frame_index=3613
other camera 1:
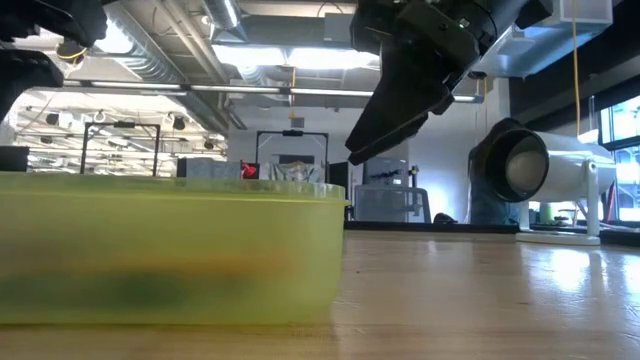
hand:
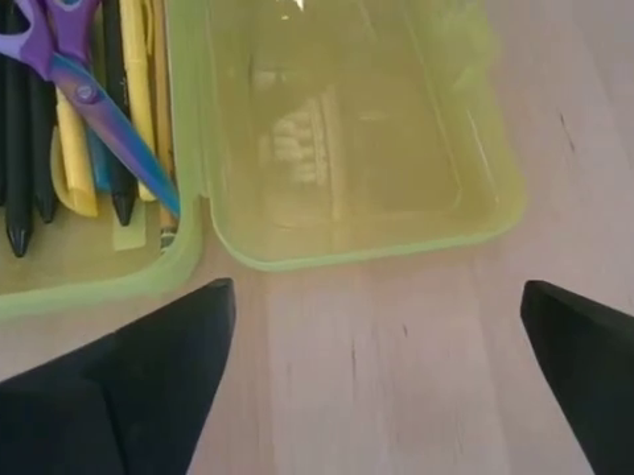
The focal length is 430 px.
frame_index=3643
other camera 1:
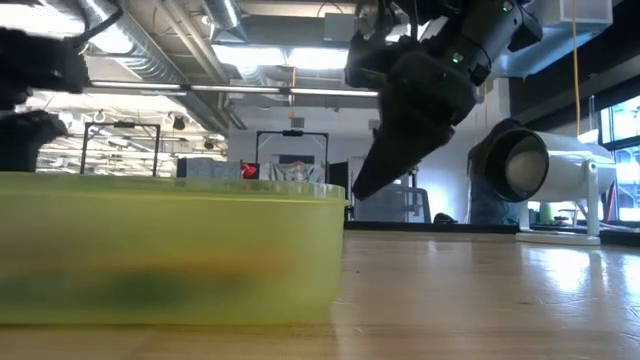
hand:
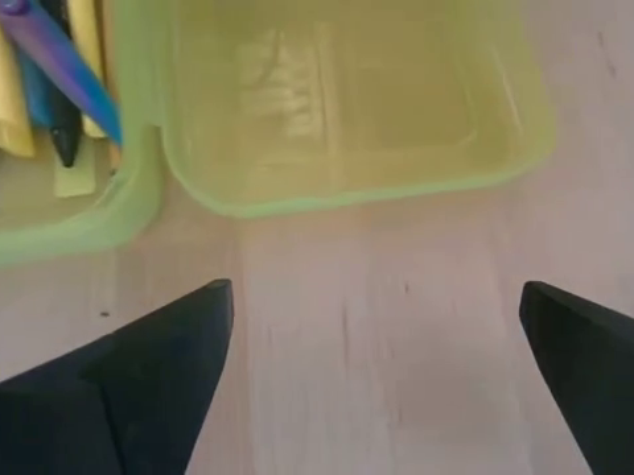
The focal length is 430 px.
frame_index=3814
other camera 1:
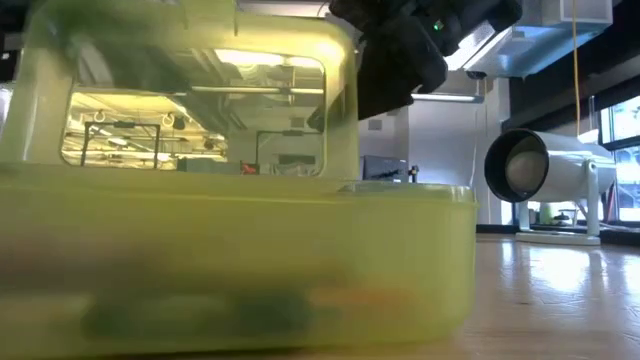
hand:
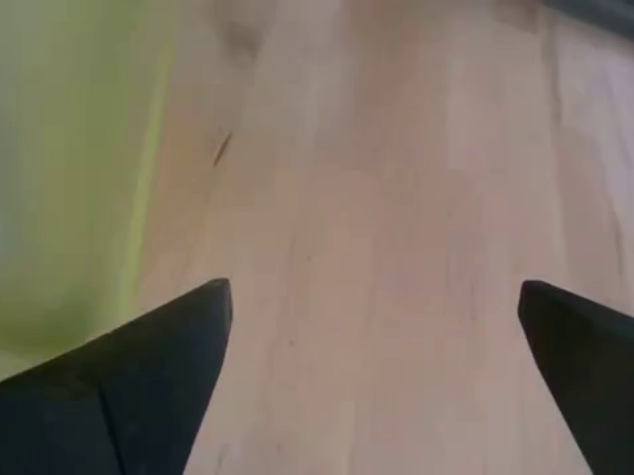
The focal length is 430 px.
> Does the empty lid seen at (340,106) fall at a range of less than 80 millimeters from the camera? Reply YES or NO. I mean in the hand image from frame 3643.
NO.
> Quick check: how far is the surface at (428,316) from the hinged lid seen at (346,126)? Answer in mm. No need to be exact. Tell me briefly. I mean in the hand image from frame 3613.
About 104 millimeters.
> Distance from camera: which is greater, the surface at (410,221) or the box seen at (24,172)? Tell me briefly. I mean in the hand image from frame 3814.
the surface at (410,221)
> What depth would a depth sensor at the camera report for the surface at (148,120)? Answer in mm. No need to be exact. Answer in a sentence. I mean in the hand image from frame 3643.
It's 175 millimeters away.
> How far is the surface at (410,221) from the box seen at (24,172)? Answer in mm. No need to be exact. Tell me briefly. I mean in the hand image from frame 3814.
About 207 millimeters.
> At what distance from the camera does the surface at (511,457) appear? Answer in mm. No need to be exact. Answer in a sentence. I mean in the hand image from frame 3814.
It's about 216 millimeters away.
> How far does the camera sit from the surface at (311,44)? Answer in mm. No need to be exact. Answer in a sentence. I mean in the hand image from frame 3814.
The surface at (311,44) sits about 305 millimeters away.
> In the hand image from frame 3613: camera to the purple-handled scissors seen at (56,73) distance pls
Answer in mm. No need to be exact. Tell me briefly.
Depth: 213 millimeters.
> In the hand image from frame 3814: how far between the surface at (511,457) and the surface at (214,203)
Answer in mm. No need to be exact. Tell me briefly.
About 205 millimeters.
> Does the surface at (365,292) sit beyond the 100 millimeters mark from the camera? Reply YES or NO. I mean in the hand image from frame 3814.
YES.
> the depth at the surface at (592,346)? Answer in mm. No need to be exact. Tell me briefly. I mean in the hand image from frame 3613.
Close to 79 millimeters.
